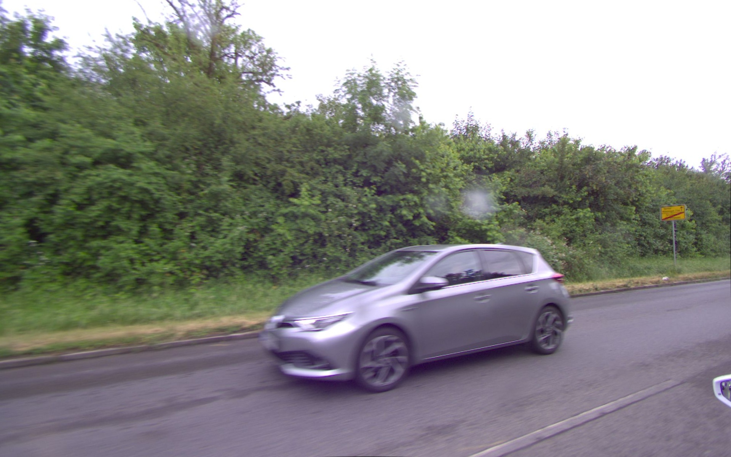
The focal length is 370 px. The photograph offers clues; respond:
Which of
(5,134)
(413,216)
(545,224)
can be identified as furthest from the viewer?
(545,224)

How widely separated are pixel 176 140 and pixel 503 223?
11.7 m

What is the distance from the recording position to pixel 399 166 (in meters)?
11.8

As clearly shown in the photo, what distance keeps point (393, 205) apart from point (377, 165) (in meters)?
1.44

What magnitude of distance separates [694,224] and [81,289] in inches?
1284

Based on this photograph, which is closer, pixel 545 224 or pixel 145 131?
pixel 145 131

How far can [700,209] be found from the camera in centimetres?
2500

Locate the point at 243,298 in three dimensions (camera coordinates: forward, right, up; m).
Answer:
(8.45, -2.81, -1.44)

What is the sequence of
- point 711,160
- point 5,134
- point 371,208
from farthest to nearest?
point 711,160, point 371,208, point 5,134

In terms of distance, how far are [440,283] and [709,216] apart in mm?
32388

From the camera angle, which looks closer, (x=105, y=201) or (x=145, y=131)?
(x=105, y=201)

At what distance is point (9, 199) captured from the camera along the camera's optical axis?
7.83 meters

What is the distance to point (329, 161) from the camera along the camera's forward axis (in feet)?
41.1

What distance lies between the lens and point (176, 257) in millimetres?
8842

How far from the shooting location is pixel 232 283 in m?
9.29

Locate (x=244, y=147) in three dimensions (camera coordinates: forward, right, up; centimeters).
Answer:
(1074, -354, 229)

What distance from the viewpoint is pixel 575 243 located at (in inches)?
631

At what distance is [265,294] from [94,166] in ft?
15.7

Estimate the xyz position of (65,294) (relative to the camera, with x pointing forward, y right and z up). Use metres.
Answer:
(7.75, -6.26, -1.26)

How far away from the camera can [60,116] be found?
888cm

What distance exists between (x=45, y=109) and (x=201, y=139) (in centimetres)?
354

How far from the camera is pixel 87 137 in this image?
840 centimetres

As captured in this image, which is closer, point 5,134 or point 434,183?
point 5,134
